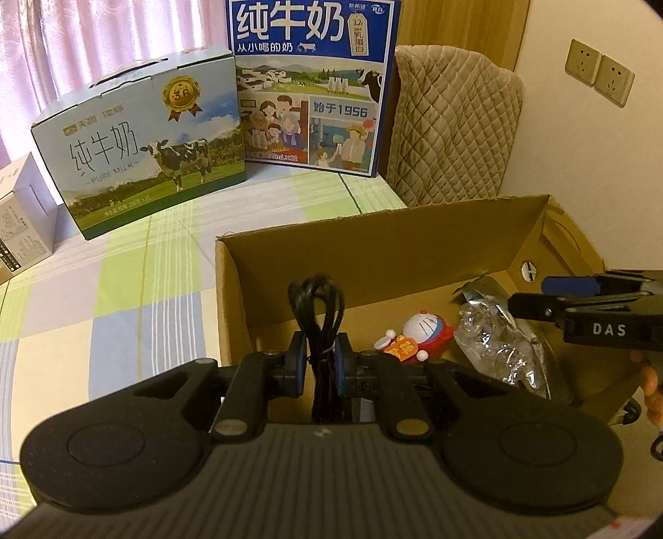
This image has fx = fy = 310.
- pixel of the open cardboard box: (373, 249)
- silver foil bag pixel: (483, 290)
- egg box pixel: Not in the image.
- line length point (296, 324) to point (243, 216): 17.7 centimeters.
